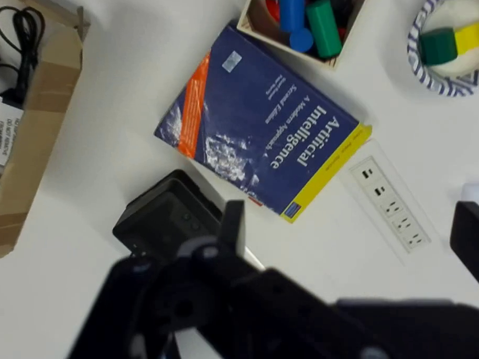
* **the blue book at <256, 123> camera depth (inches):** 20.8
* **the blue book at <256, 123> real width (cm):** 21.8
